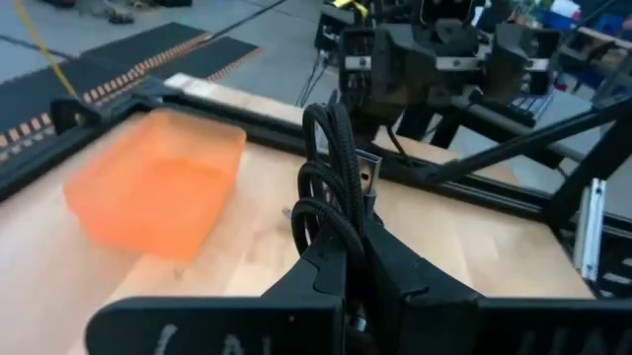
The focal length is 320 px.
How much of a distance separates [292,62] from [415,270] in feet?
11.17

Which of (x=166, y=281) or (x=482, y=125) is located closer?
(x=166, y=281)

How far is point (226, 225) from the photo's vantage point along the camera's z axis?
14.63 inches

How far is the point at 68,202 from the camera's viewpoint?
28.2cm

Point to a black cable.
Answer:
(331,182)

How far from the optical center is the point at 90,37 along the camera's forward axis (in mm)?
2608

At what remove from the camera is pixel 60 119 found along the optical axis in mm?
441

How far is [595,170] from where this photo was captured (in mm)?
469

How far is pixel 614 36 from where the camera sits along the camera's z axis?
10.415ft

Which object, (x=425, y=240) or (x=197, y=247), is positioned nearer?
(x=197, y=247)

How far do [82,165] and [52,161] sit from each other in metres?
0.03

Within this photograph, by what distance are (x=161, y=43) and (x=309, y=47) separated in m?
1.60

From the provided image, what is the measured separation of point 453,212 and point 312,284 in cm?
48.0

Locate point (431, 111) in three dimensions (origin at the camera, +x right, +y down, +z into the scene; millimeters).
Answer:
(273, -167, 777)

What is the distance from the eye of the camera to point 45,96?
186.7 cm

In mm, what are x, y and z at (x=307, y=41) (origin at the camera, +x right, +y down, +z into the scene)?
(-136, -1684, 3869)

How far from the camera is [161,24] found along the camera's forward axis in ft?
10.58

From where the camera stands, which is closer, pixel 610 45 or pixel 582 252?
pixel 582 252
